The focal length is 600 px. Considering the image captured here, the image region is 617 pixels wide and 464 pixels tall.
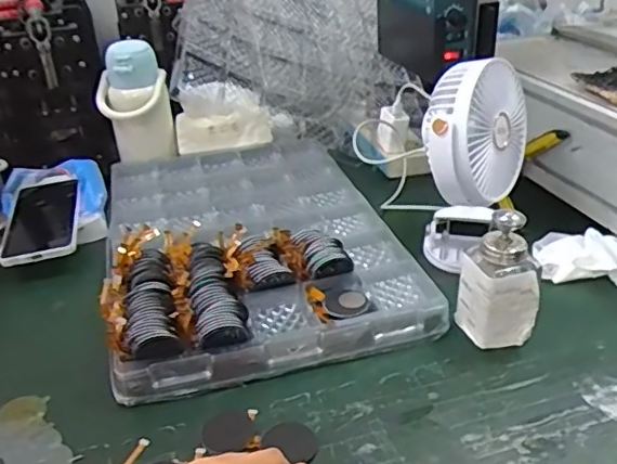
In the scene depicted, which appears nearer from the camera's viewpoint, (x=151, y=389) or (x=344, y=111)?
(x=151, y=389)

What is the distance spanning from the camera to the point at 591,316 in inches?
22.69

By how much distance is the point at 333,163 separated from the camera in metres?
0.815

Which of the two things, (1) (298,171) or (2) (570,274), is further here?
(1) (298,171)

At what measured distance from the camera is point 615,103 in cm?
63.3

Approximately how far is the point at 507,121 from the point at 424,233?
147mm

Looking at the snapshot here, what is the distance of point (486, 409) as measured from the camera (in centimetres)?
47.5

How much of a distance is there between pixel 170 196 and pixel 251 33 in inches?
10.20

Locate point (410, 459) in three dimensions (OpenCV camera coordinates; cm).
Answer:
(7.4, 16.4, 43.7)

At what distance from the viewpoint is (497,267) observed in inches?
20.10

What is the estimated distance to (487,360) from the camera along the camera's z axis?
1.714 feet

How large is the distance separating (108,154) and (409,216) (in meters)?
0.440

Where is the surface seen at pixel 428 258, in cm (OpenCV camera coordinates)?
(13.2, 2.9, 66.7)

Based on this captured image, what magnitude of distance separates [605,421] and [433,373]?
133mm

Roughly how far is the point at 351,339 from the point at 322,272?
0.087 meters

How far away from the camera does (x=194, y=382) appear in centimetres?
49.6

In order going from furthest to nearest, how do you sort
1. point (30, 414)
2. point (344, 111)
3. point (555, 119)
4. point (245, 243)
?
point (344, 111) > point (555, 119) > point (245, 243) > point (30, 414)

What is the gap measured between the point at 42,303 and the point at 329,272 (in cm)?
29.4

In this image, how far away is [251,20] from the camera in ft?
2.689

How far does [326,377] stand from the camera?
0.509 meters

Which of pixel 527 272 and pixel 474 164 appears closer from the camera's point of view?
pixel 527 272

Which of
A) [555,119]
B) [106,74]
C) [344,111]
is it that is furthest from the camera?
[344,111]

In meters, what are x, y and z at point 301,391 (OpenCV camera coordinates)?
(-0.006, 0.132, 0.497)
